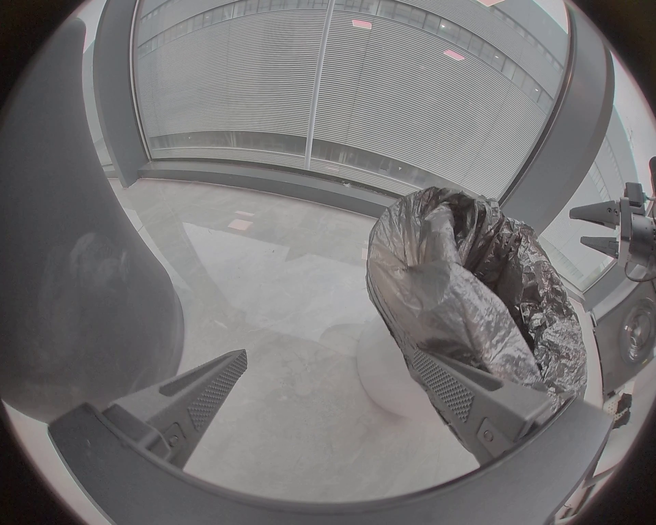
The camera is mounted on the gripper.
Can you tell how far the spot at pixel [329, 310] is from the camera? Report lengths in cm. Digits only.
Answer: 30.7
Distance of the spot at pixel [301, 188] from the lens? Report lengths in cm. Digits only.
Answer: 47.2
Compute the depth of the spot at pixel [288, 342] in camera coordinates. Report lengths in cm. Digits only.
Answer: 26.1
How much distance lies between the spot at pixel [329, 310] and the spot at pixel [255, 136], point to point? Report lengths in cm. Digits only.
Answer: 54.4
what is distance of the spot at pixel [182, 341] to the camera
Report lengths in cm. Digits only.
Answer: 21.9
